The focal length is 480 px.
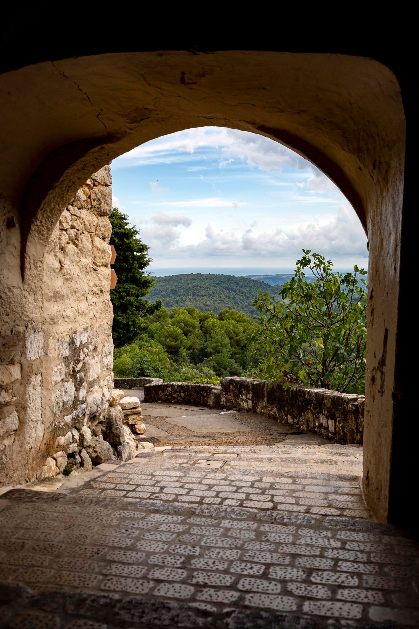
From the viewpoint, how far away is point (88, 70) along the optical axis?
2373 millimetres

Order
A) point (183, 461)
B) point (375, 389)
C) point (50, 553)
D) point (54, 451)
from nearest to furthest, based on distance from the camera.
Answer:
point (50, 553), point (375, 389), point (54, 451), point (183, 461)

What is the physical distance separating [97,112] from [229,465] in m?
2.94

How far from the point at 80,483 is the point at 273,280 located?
56.2m

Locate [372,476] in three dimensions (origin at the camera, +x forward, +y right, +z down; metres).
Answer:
(2.88, 0.98, 0.97)

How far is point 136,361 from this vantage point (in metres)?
17.8

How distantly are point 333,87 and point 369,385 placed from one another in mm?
1755

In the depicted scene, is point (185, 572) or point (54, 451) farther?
point (54, 451)

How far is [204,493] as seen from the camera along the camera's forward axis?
311 centimetres

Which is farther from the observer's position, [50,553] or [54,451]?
[54,451]

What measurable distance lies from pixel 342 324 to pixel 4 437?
5446 mm

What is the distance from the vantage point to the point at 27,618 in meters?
1.66

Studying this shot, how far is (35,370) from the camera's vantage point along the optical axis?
11.0 ft

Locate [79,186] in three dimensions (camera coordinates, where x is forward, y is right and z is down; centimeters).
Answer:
(361, -98, -96)

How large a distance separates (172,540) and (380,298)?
1737 millimetres

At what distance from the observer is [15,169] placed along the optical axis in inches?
119

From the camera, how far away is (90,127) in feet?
10.2

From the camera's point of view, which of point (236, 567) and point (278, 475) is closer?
point (236, 567)

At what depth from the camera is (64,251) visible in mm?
3809

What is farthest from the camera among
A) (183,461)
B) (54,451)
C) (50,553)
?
(183,461)

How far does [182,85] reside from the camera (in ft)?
8.59

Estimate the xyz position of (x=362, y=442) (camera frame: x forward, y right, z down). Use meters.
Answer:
(5.72, 1.83, 1.53)

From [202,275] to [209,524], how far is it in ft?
193
